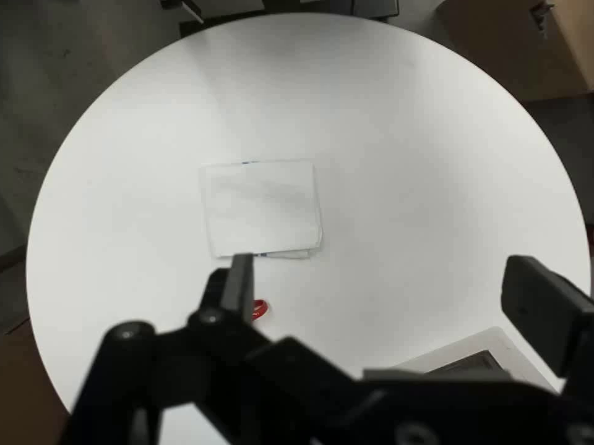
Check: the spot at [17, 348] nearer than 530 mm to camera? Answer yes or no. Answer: no
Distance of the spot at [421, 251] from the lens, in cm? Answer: 68.0 cm
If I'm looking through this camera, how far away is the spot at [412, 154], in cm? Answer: 65.0 cm
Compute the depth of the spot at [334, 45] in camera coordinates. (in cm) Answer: 62.5 cm
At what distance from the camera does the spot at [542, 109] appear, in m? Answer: 1.269 m
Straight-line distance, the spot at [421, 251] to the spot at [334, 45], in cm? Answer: 32.1 cm
